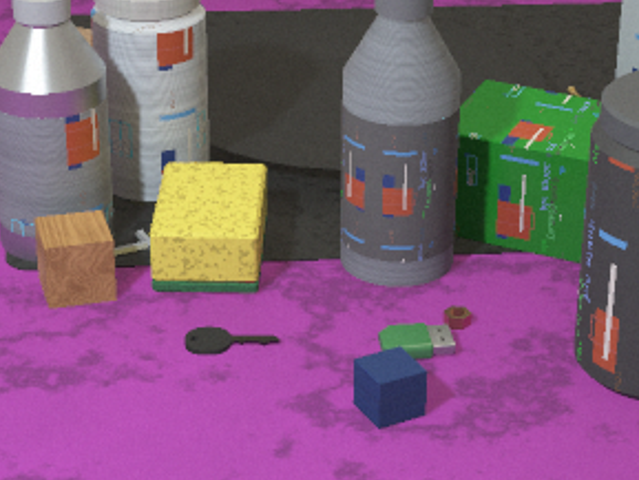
How far would I have to move to get from the plug at (418, 339) to the jar at (151, 71) in a straight line? -> About 22.5 centimeters, straight-line.
Quick one: the jar at (151, 71) or the cube at (390, 388), which is farther out from the camera? -> The jar is further away.
closer one? the bottle at (47, 120) / the spot at pixel (250, 51) -> The bottle at (47, 120) is closest.
How far does the camera sit from the plug at (418, 339)? -> Close to 99.5 centimeters.
What's the depth to the spot at pixel (549, 248)? -> Estimated at 108.6 centimeters.
Distance of the spot at pixel (458, 140) from the lens? -> Estimated at 108.1 centimeters.
